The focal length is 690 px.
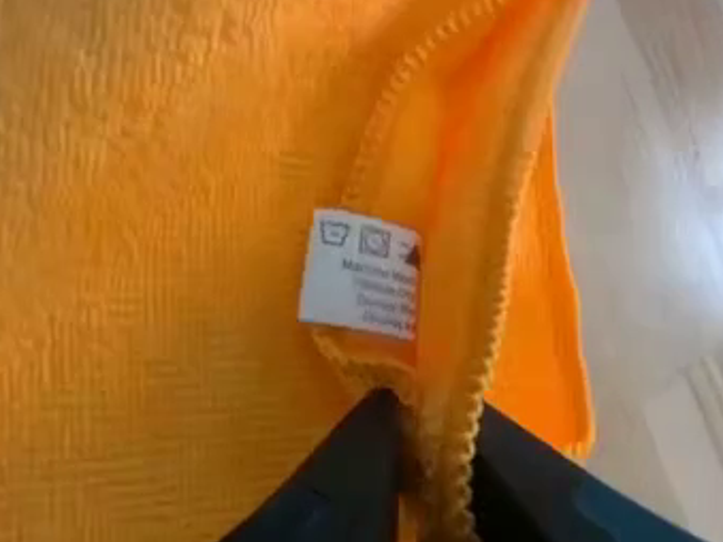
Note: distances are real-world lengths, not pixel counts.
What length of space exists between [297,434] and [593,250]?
8.9cm

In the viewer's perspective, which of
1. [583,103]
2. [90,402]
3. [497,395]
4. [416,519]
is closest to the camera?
[416,519]

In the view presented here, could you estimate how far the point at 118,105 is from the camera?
4.68 inches

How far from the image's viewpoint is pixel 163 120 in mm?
123

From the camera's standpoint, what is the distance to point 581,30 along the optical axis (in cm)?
17.7

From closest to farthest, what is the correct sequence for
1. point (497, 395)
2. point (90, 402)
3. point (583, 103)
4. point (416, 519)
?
point (416, 519)
point (90, 402)
point (497, 395)
point (583, 103)

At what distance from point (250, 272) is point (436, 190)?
37 millimetres

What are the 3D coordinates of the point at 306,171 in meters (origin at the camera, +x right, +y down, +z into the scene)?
(-0.011, -0.019, 0.132)

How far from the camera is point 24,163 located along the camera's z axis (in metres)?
0.112

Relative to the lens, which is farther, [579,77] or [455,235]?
[579,77]

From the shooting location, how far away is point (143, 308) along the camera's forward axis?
0.388 ft

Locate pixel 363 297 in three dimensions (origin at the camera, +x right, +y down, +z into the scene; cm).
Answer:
(0.0, 0.4, 11.3)

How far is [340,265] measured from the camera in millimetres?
114

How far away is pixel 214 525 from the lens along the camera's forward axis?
117mm

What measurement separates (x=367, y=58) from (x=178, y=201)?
0.048 metres

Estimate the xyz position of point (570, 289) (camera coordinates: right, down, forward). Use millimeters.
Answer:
(46, 4, 155)

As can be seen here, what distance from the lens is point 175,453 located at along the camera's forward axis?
116 millimetres

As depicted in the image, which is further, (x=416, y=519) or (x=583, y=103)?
(x=583, y=103)

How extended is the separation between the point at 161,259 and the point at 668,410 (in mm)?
127

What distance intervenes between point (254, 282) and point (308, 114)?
0.035m

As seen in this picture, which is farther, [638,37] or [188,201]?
[638,37]

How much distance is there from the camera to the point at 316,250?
4.47 inches

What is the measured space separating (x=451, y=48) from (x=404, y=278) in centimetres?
5.0
